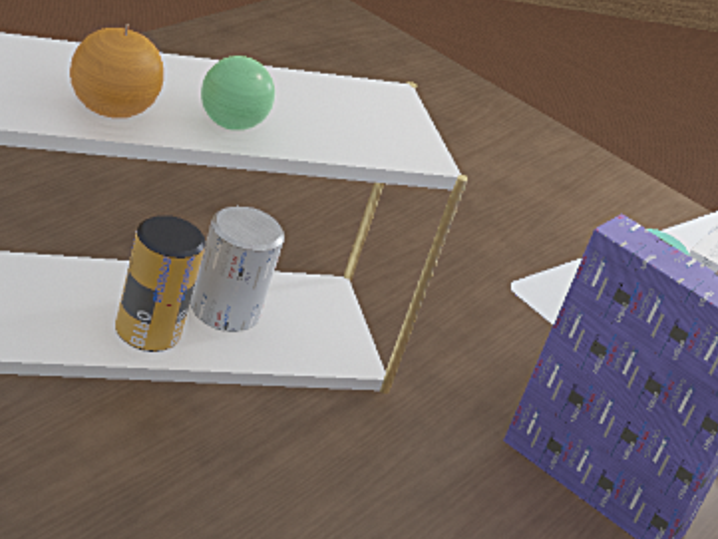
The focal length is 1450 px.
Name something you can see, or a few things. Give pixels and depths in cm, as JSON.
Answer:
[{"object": "ball", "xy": [237, 92], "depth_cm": 126.2}, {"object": "can", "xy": [237, 269], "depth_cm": 143.1}, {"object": "box", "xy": [647, 382], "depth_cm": 135.3}]

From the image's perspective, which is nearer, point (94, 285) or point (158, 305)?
point (158, 305)

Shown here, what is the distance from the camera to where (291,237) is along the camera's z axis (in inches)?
66.16

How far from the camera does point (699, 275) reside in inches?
51.97

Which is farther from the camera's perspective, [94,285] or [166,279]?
[94,285]

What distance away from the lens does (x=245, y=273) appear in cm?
143.4

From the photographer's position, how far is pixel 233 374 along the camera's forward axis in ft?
4.697

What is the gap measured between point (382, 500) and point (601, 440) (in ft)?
0.726

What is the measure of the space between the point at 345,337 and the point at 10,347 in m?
0.350

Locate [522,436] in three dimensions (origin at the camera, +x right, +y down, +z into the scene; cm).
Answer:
(16.3, 16.7, 146.5)

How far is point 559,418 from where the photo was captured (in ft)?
4.688

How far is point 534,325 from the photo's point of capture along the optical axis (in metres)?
1.671

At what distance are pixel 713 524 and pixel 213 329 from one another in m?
0.538

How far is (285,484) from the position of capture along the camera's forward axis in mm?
1344

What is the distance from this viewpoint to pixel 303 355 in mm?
1483

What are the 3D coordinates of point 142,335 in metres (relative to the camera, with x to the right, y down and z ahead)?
(-0.209, 0.063, 1.404)

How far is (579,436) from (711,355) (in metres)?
0.177
